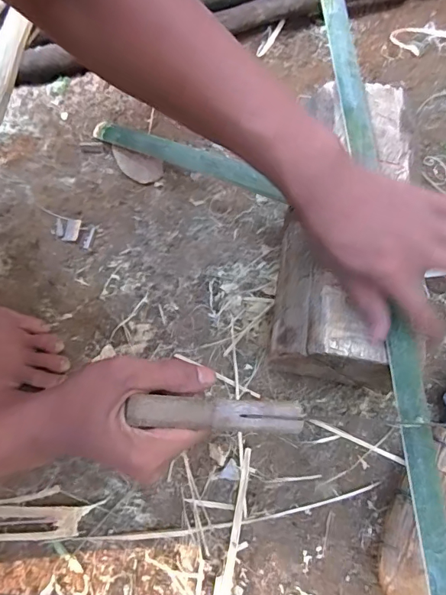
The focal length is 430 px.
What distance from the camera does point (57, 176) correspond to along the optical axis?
0.573m

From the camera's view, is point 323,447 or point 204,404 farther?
point 323,447

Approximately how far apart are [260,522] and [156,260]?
304 millimetres

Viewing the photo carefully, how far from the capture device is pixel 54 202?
551 mm

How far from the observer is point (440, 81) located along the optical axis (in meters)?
0.590

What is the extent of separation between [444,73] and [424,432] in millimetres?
520

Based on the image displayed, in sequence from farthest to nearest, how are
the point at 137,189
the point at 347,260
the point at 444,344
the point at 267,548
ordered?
the point at 137,189, the point at 444,344, the point at 267,548, the point at 347,260

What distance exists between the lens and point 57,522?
0.407 m

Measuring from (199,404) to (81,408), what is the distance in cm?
7.7

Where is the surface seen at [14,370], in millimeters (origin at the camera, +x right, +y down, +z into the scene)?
(-208, 76, 446)

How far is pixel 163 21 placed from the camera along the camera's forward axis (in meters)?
0.267

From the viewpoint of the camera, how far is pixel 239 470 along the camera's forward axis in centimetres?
41.9

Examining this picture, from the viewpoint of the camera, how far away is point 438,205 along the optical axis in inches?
12.12

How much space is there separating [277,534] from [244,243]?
0.316 meters

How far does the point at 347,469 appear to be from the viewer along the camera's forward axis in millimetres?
409

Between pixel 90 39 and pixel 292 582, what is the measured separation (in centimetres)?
45.7

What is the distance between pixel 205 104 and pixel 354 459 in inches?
13.45

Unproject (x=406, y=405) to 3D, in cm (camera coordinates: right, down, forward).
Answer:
(14.4, 8.5, 32.6)

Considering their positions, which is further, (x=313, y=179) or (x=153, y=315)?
(x=153, y=315)

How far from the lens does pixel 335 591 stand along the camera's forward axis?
37.2 cm

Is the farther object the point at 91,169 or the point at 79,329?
the point at 91,169

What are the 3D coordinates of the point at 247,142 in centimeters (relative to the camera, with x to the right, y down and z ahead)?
(1.8, -10.7, 30.6)

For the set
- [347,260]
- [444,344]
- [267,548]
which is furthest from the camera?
[444,344]
